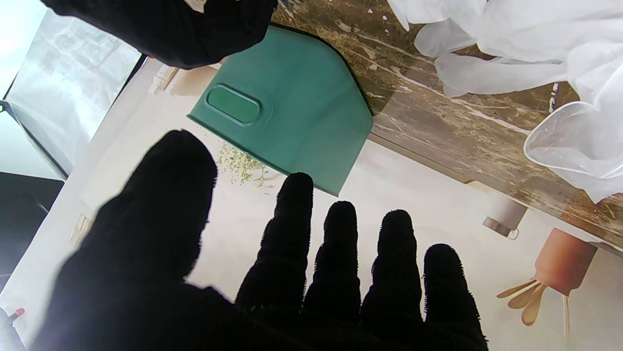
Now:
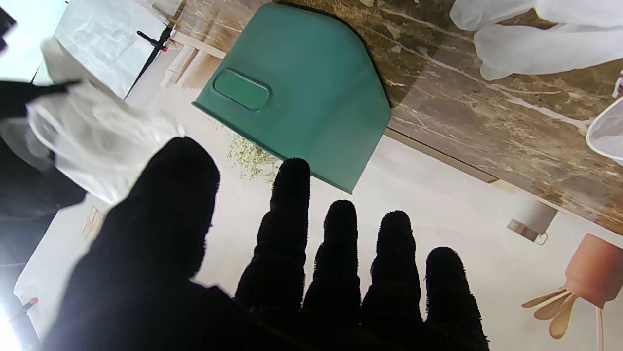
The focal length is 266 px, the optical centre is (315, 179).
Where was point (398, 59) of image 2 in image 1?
[376, 75]
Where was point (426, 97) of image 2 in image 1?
[402, 107]
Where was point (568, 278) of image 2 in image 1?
[538, 269]
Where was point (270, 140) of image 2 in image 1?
[262, 150]
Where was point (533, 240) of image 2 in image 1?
[506, 235]
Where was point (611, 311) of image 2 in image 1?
[576, 298]
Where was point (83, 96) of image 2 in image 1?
moved
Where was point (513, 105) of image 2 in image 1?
[475, 117]
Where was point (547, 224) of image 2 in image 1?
[518, 221]
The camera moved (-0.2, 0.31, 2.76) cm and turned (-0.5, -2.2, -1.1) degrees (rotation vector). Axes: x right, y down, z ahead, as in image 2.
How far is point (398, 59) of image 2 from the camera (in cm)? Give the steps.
In image 1: (376, 75)
Lens distortion: small
Without the rotation = (376, 75) rotated by (0.5, 2.2, 1.1) degrees = (389, 73)
Parallax in y = 73 - 59 = 14 px
Pixels from centre = 73 - 179 = -106 px
Depth = (focal length * move down - pixels from centre * move ahead) / parallax = (266 * 0.31 - (-106) * 2.76) / 14 = (82.46 - (-292.56)) / 14 = 375.02 / 14 = 26.8 cm
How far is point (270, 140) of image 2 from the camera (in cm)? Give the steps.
In image 1: (262, 150)
Lens distortion: small
Without the rotation = (262, 150) rotated by (0.5, 2.2, 1.1) degrees = (273, 147)
Parallax in y = 147 - 140 = 7 px, too small to triangulate
Depth ≈ 24.4 cm
